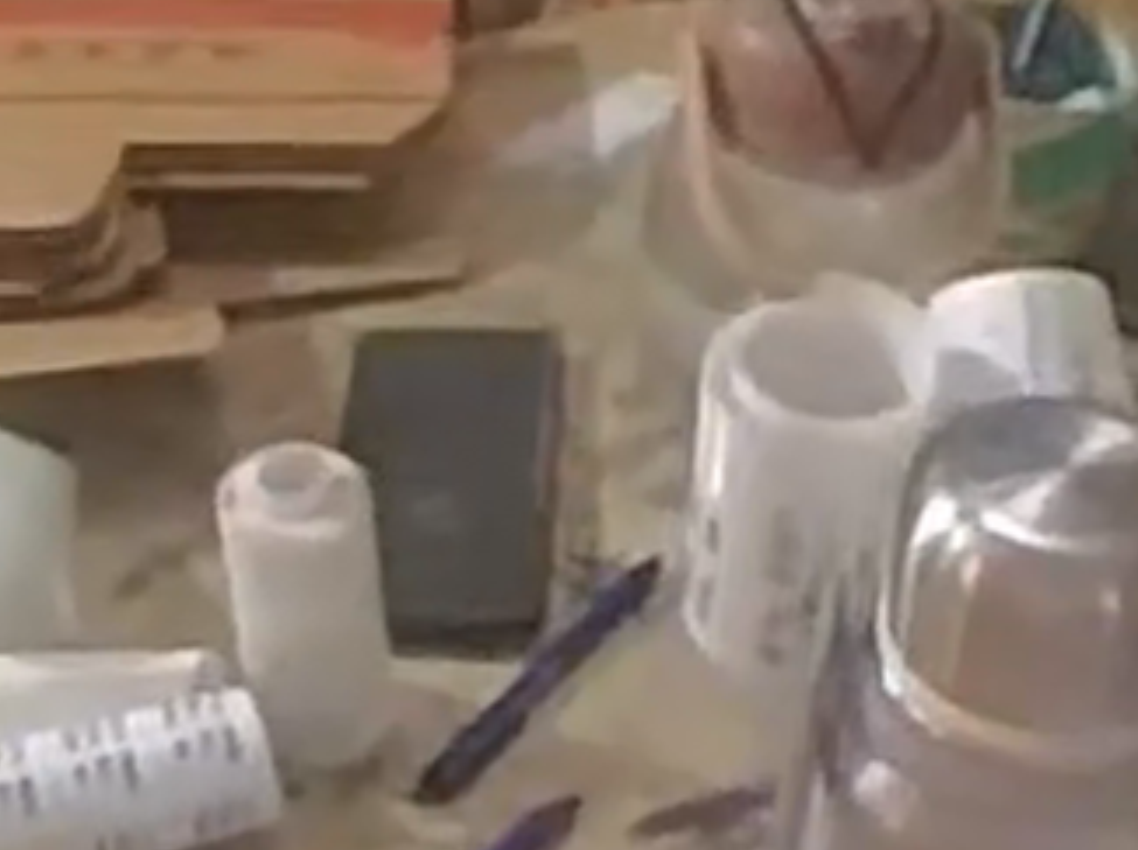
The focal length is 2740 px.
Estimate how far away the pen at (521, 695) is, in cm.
88.3
